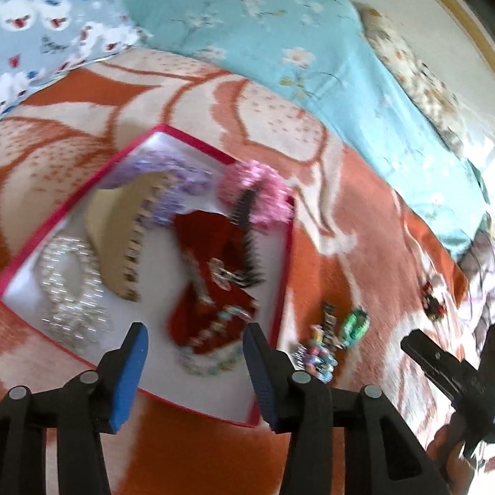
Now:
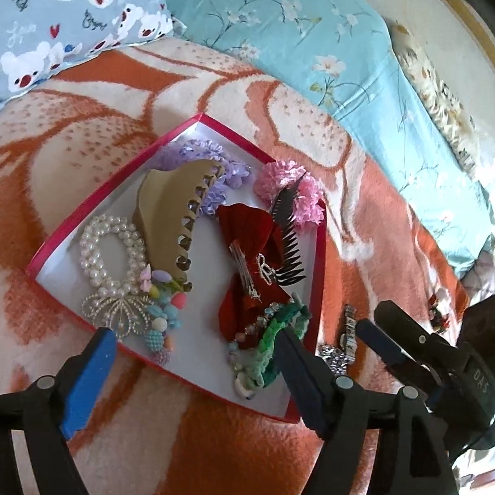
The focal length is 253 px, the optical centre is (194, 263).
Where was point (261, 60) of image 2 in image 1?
[227, 60]
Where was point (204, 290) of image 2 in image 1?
[158, 299]
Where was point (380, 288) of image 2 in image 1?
[365, 280]
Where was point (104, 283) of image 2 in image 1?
[62, 299]
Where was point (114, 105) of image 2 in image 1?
[78, 125]
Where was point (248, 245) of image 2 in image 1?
[201, 252]
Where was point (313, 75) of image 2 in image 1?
[281, 69]
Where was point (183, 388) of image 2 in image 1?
[138, 393]
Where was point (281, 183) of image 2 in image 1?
[243, 184]
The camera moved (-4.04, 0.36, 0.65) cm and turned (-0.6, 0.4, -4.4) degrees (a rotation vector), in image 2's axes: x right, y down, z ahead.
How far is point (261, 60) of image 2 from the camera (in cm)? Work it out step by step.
In image 1: (227, 60)
Lens distortion: too large to triangulate
Depth by eye ≈ 39.1 cm
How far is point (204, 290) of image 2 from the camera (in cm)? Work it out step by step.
In image 1: (158, 299)
Lens distortion: small
With the camera's turn undone = (158, 299) rotated by (0.6, -0.4, 4.4) degrees = (154, 293)
Parallax in x = 154 - 204 = -50 px
Pixels from centre = 154 - 194 = -40 px
Depth = (focal length · move right - pixels from centre · move ahead) / parallax = (253 · (-4.04) - (-40) · 0.65) / (-50) = (-1022.12 - (-26)) / (-50) = -996.12 / (-50) = 19.9 cm
